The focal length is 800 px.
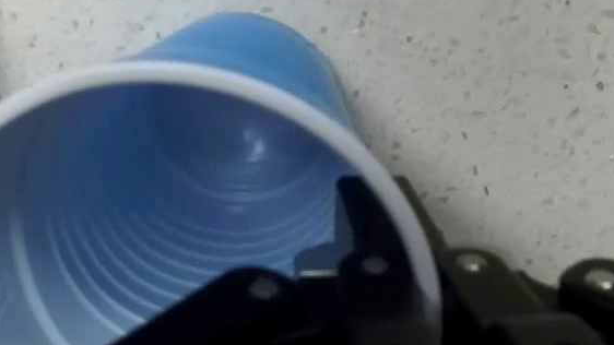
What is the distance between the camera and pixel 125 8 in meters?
0.23

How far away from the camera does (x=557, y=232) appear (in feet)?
0.88

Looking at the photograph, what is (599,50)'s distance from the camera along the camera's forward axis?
246 mm

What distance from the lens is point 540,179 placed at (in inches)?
10.29

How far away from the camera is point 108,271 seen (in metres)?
0.20

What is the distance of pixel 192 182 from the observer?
9.25 inches

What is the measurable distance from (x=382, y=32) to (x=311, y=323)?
13.6 cm

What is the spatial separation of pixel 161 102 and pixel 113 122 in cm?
2.1

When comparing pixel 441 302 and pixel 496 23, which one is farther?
pixel 496 23

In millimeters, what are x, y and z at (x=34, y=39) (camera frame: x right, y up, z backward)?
(-81, 39, -229)

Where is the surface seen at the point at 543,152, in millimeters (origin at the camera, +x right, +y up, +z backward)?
(73, 7, -258)

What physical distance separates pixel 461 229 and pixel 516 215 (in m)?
0.02

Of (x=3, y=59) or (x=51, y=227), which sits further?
(x=3, y=59)

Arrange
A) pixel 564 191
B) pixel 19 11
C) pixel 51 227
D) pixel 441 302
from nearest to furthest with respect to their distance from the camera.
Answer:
pixel 441 302 → pixel 51 227 → pixel 19 11 → pixel 564 191

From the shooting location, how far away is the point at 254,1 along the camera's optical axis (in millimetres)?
231

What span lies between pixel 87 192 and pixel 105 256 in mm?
16

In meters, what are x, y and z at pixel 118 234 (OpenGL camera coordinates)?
(-0.049, -0.016, -0.204)

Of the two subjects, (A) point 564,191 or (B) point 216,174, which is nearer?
(B) point 216,174

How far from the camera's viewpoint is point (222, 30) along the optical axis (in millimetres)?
207

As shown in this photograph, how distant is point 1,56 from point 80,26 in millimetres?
26

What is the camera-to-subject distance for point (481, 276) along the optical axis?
0.416 feet

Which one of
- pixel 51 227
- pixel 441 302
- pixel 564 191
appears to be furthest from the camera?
pixel 564 191
